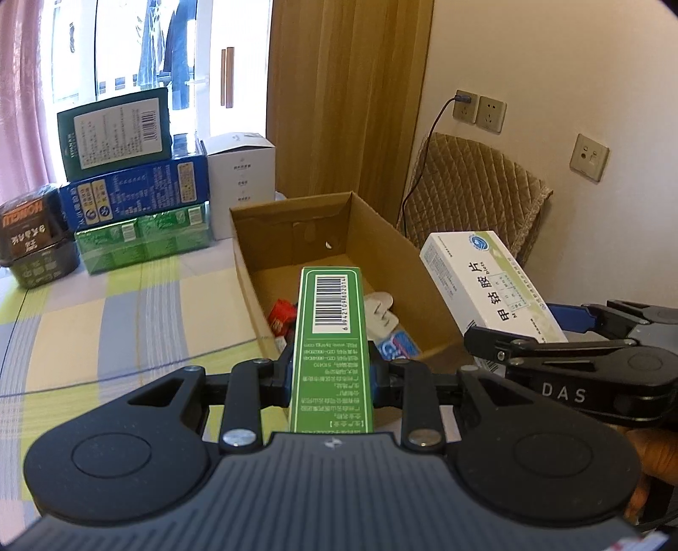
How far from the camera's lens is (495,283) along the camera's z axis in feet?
0.68

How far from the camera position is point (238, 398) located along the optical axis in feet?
0.25

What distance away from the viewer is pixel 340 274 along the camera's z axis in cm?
15.1

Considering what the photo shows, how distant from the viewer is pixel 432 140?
81.4 cm

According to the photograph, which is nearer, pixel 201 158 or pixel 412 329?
pixel 412 329

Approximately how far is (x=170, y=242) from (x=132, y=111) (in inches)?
9.76

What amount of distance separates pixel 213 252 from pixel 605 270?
842mm

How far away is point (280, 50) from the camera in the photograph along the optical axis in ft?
1.92

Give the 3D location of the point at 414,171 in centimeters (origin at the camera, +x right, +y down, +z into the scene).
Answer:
(24.0, -29.3, 88.2)

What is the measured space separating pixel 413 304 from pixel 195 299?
33.0 centimetres

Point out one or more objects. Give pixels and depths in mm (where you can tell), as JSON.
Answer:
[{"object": "white box", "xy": [241, 178], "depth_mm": 550}, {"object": "blue-labelled case", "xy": [398, 343], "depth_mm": 370}, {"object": "tall green box", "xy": [331, 339], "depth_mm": 122}, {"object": "open cardboard box", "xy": [250, 271]}, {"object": "red packet", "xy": [281, 318], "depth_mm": 404}, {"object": "dark noodle tub", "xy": [31, 237]}]

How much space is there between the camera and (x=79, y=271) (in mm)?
478

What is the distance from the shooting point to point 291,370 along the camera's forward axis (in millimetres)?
113

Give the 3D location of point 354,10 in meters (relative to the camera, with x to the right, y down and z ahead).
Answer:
(0.053, -0.652, 0.593)

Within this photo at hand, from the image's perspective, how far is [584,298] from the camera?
1.894ft

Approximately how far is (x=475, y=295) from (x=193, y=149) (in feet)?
1.70

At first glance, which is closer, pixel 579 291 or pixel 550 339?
pixel 550 339

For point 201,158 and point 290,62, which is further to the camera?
point 290,62
